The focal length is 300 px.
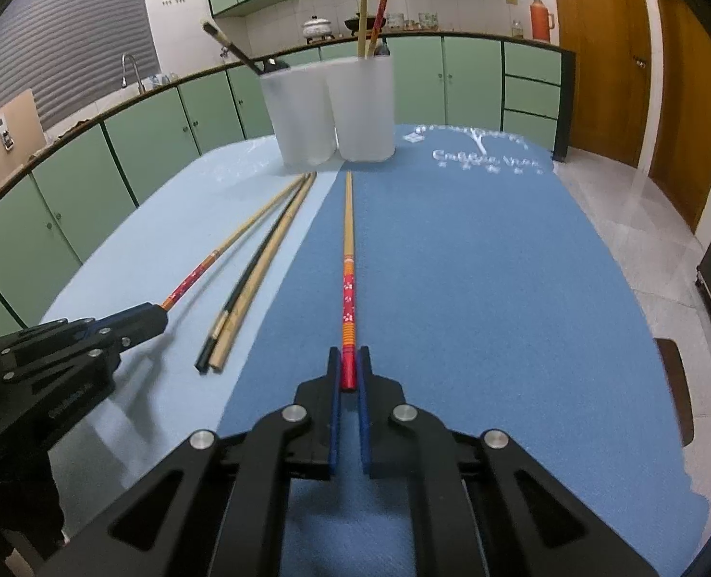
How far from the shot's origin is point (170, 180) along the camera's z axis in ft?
1.34

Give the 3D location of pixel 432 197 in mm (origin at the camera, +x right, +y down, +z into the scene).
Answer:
(67, -79, 242)

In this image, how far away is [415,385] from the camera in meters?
0.13

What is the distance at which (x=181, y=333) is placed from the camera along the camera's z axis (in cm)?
16.6

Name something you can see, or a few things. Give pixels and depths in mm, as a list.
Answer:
- matching chopstick (348, 240): 196 mm

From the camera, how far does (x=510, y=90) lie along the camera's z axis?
4.261 ft

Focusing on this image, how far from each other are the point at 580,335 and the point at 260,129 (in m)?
2.28

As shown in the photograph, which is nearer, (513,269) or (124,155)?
(513,269)

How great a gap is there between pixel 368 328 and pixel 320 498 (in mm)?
89

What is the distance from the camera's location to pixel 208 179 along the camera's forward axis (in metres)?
0.36

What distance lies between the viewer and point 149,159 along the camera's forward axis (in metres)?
1.15

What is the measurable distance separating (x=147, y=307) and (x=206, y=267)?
0.201 feet

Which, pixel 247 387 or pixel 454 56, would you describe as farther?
pixel 454 56

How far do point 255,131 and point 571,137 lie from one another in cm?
247.5

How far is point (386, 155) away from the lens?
1.032 ft

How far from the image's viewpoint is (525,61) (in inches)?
43.80

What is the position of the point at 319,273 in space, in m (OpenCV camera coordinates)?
(-0.023, -0.009, 0.189)

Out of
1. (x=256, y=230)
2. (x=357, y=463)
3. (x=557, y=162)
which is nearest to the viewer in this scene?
(x=357, y=463)
